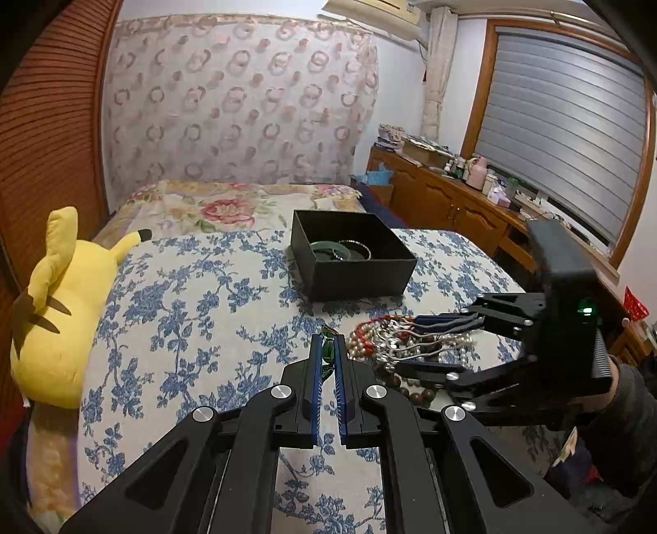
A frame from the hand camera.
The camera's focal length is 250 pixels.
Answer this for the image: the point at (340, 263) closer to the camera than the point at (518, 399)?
No.
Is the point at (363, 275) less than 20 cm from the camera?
No.
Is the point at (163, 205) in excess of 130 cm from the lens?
No.
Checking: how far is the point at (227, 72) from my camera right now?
Roughly 132.0 cm.
